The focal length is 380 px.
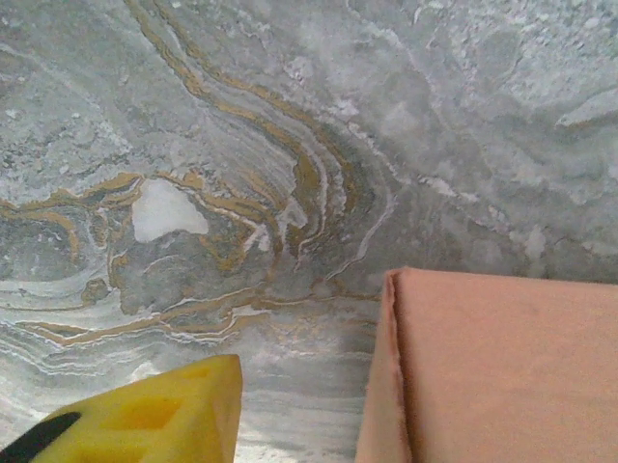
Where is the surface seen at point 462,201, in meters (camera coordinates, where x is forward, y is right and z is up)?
(0.104, 0.041, 0.009)

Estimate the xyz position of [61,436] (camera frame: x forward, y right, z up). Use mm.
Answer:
(58, -39, -31)

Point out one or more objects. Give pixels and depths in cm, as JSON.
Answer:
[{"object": "table", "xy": [406, 116], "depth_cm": 9.9}]

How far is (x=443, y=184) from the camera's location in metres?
0.103

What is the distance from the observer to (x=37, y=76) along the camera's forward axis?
9.9 centimetres

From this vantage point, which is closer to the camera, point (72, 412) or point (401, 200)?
point (72, 412)

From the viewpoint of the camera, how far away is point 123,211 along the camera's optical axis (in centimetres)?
10.7

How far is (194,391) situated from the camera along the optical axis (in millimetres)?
71

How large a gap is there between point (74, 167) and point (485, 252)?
0.117 m

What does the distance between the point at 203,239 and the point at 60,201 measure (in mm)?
42

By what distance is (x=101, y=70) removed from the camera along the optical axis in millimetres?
98

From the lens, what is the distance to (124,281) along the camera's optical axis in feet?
0.367

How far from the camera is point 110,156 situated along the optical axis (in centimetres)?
10.3

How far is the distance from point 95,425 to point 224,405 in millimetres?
26

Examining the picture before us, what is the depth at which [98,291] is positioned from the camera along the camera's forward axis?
0.113m

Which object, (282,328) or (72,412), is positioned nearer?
(72,412)

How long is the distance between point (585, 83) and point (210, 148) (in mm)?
99
